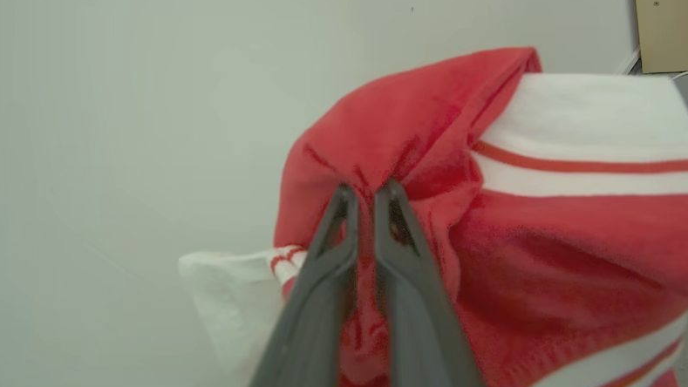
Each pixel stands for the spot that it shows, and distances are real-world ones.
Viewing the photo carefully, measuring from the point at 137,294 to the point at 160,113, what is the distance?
0.166m

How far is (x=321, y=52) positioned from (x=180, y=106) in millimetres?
180

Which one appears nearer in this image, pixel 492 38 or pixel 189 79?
pixel 189 79

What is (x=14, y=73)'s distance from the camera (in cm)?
32.0

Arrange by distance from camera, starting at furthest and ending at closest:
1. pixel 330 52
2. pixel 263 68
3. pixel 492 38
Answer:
1. pixel 492 38
2. pixel 330 52
3. pixel 263 68

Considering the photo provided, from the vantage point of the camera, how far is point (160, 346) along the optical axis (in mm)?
418

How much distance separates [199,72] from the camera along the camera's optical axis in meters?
0.409

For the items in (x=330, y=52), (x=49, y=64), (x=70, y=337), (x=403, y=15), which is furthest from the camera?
(x=403, y=15)

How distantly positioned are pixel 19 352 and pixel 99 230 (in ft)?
0.357

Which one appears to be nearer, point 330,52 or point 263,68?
point 263,68

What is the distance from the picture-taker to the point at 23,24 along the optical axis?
0.319m

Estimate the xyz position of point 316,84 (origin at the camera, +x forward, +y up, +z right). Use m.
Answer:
(0.493, 0.128, -0.034)

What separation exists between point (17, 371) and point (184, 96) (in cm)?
26.3

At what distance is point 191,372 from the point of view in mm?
441

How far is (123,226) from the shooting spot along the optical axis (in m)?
0.384

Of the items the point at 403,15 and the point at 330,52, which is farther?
the point at 403,15

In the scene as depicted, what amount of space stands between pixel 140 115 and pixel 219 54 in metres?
0.098

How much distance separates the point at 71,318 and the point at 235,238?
15.6 cm

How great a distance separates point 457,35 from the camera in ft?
2.107

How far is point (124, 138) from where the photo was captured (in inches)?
14.75

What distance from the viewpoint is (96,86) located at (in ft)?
1.165

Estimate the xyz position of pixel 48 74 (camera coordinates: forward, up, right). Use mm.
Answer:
(333, 95, -238)

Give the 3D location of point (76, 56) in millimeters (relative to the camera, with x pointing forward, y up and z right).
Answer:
(344, 114, -223)
